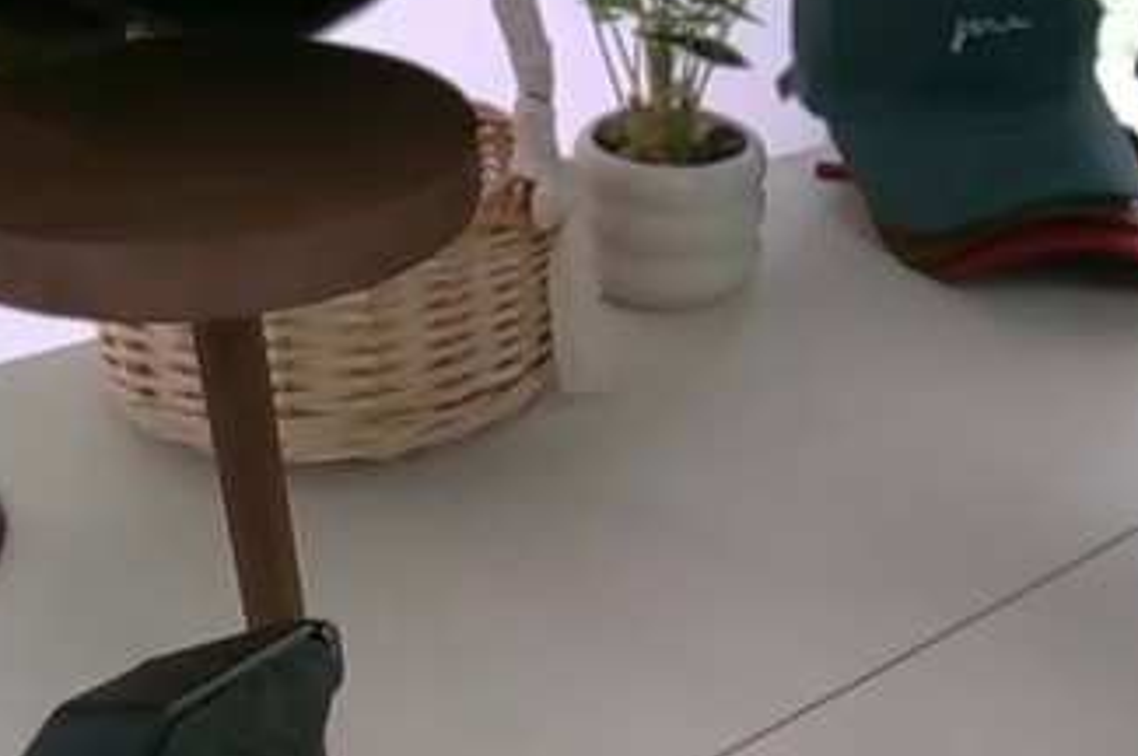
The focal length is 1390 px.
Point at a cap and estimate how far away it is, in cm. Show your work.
Location: (947, 43)
Edge pixels: (795, 83), (1099, 31)
Apparent size = sqrt((1099 - 795)**2 + (83 - 31)**2) = 308 px
True size ~ 17.9 cm
Depth = focal length * true size / apparent size = 1390 * 17.9 / 308 = 80.8 cm
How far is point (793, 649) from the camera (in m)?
0.503
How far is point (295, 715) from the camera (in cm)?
9.4
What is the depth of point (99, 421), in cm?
60.5
